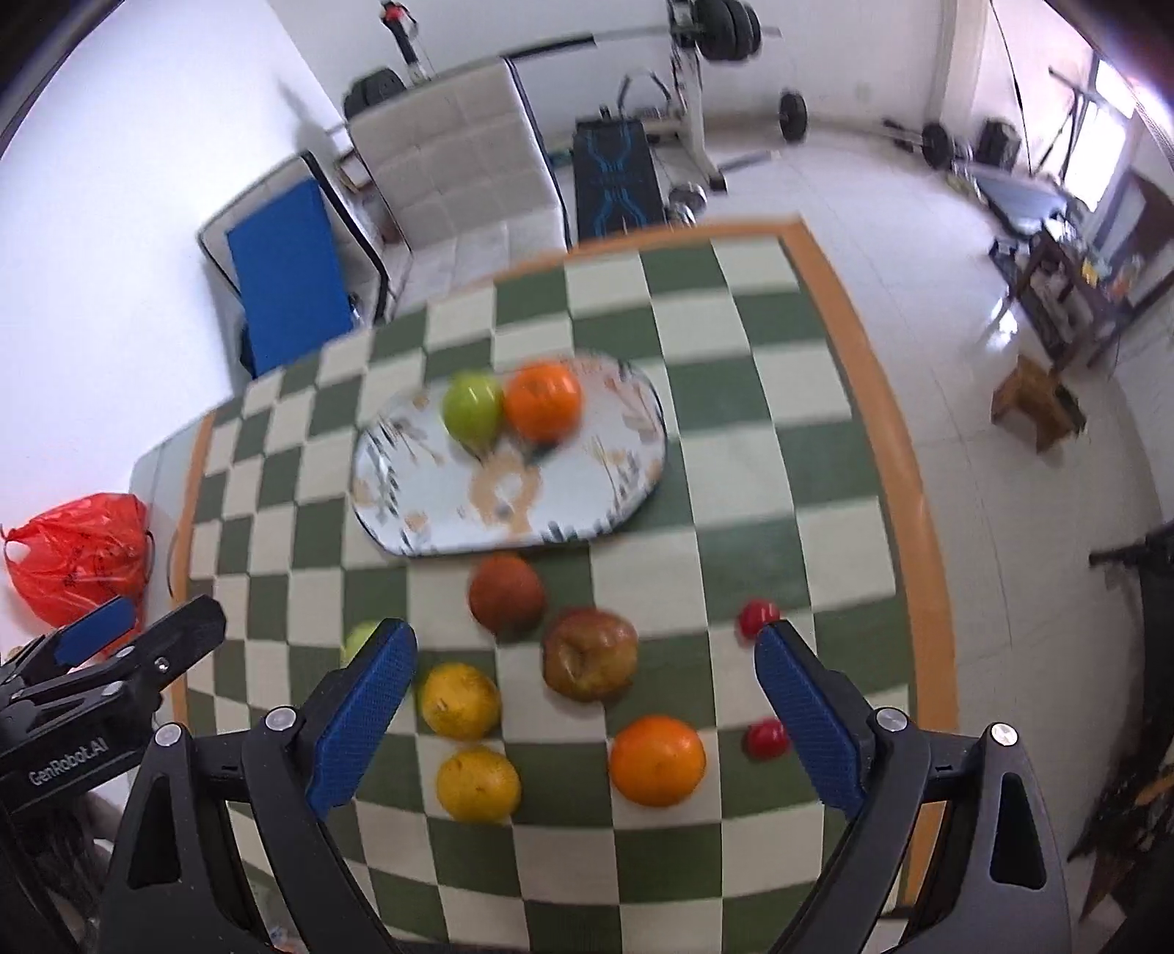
With x increasing toward the image's left edge, which of the green apple located at [470, 409] or the orange located at [658, 756] has the smaller x?
Answer:
the orange
Imagine looking back at the camera from the far side of the scene. Would the orange located at [658, 756] be on your right or left compared to the green apple located at [470, 409]?
Answer:
left
Turn the image a quarter turn counterclockwise. Which of the green apple located at [470, 409] or the bruised apple located at [588, 647] would then be further right?
Answer:
the bruised apple
